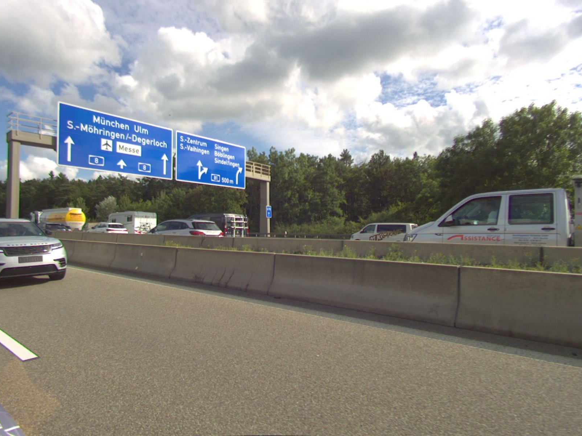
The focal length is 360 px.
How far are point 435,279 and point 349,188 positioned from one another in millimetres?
63195

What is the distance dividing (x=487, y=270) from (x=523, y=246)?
2.52m

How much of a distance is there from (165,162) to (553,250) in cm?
2900

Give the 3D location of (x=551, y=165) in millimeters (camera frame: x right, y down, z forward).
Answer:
(19480, -3831, 28404)

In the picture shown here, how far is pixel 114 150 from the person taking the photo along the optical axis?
87.9ft

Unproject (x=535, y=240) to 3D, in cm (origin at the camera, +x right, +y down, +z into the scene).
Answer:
(447, 41, 693)

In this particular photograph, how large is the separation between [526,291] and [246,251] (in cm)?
624

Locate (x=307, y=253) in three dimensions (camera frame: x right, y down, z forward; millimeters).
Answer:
(363, 791, 8257)

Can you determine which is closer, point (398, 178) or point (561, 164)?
point (561, 164)

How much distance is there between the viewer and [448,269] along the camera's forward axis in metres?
5.43

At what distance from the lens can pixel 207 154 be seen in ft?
111

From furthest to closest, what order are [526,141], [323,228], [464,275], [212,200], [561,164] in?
[212,200] → [323,228] → [526,141] → [561,164] → [464,275]

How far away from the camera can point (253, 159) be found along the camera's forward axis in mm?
50655

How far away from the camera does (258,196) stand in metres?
50.6

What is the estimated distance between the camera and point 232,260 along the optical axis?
26.9 feet

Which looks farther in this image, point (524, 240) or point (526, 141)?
point (526, 141)

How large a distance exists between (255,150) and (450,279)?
154 feet

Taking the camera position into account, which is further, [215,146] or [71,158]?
[215,146]

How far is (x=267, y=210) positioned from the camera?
4076 cm

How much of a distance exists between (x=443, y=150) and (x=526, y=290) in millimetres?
35246

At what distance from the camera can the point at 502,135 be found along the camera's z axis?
31997 millimetres

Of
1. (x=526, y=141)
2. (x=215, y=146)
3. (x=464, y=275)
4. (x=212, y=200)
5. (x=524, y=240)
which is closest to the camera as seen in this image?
(x=464, y=275)

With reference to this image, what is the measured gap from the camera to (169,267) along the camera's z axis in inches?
381
